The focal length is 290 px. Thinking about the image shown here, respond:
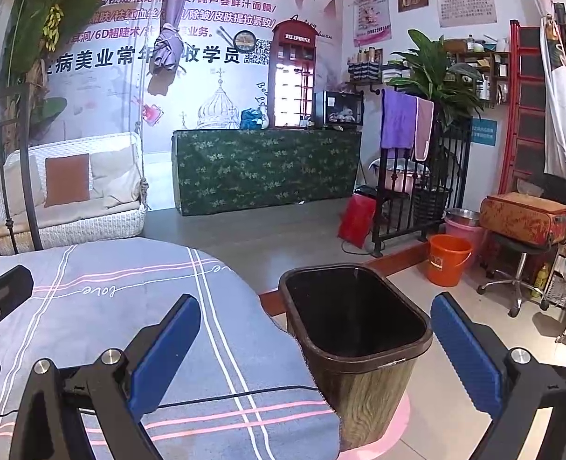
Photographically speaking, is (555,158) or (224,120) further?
(224,120)

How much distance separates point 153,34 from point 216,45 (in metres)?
0.66

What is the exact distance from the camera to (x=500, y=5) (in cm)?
117.9

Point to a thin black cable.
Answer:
[241,394]

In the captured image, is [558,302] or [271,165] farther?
[271,165]

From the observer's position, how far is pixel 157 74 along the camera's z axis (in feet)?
7.08

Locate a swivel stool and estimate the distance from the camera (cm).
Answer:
(521,250), 108.0 cm

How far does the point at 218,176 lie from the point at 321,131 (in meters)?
1.09

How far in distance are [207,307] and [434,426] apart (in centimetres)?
86.0

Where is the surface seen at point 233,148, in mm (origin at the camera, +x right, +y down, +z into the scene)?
(-432, -683, 2357)

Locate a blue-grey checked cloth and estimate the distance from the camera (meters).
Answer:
(139, 287), 0.435 meters

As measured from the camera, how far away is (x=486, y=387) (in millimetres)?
59

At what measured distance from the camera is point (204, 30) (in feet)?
7.28

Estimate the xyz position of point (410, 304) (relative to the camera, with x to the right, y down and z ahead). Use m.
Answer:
(0.211, 0.128, 0.438)

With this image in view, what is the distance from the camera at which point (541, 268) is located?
47.63 inches

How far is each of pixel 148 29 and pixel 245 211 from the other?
2.00 metres

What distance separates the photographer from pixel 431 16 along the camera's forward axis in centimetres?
177.1

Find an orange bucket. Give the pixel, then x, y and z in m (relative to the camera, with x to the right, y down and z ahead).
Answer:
(448, 257), at (0.936, 0.166, 1.442)

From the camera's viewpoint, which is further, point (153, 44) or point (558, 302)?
point (153, 44)

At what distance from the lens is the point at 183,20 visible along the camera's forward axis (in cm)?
209.1

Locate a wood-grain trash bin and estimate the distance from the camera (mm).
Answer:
(362, 362), 322 mm

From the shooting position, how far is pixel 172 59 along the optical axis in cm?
192.5
